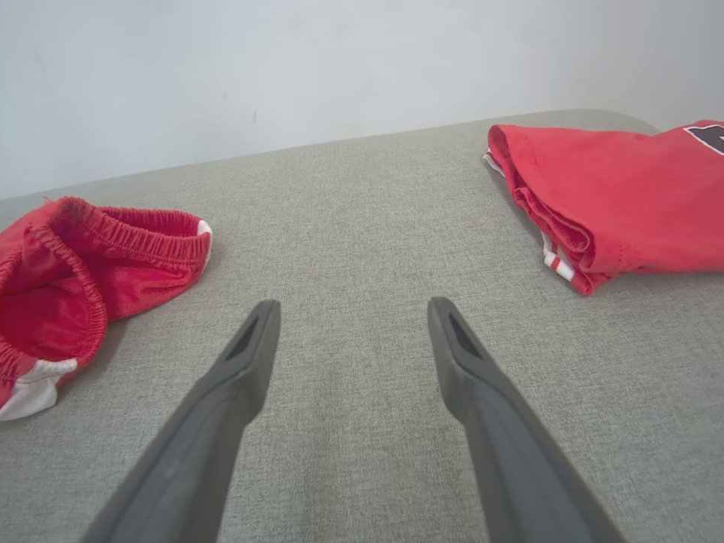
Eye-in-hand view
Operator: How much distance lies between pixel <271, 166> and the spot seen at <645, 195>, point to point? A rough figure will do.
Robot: Measured in 3D, the distance from pixel <271, 166> to the spot seen at <645, 195> is 0.31 m.
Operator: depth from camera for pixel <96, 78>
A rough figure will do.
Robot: The camera is separated from pixel <96, 78> by 0.53 m.
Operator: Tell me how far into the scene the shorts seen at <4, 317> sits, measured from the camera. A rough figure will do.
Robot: The depth of the shorts seen at <4, 317> is 0.18 m.
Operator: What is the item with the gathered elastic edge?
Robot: It looks like a red garment with white trim, probably a pair of shorts.
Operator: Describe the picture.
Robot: Two gripper fingers reach over a grey fabric-like surface with a crumpled red garment on the left, a folded red garment on the right, and a pale wall behind.
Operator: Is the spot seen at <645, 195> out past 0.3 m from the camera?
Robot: no
